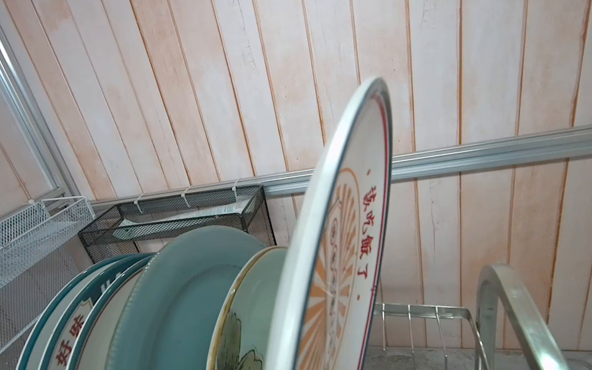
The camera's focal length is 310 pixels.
Who's farther from the camera here, pixel (326, 127) or pixel (379, 137)?

pixel (326, 127)

Who's farther from the camera here, pixel (196, 25) or pixel (427, 294)?

pixel (427, 294)

Who's farther from the camera here, pixel (406, 10) or pixel (29, 149)?

pixel (29, 149)

Could you estimate how far pixel (465, 148) is from the camera? Answer in meters.

approximately 0.509 metres

For the log: distance between pixel (196, 25) and pixel (379, 137)? Answer in meters.

approximately 0.478 metres

